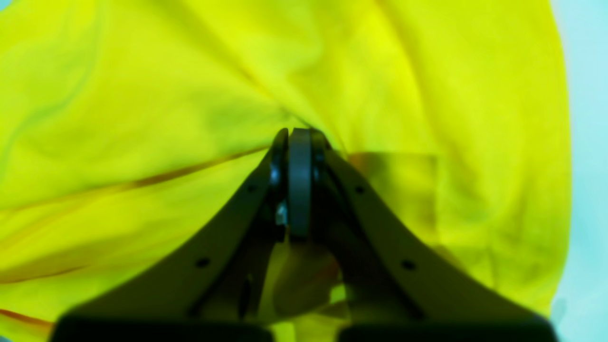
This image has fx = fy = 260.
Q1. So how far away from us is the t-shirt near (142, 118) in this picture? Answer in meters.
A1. Measured from the camera, the t-shirt near (142, 118) is 0.121 meters away.

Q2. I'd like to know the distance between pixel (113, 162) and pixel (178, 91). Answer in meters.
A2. In the real scene, pixel (113, 162) and pixel (178, 91) are separated by 0.047 meters, point to point.

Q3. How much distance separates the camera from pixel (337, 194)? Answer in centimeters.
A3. Measured from the camera, pixel (337, 194) is 8.4 centimeters away.

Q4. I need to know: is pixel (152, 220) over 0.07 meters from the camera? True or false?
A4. True

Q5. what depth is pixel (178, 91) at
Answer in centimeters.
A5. The camera sees pixel (178, 91) at a depth of 11.9 centimeters.

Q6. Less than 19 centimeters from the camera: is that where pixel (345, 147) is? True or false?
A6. True

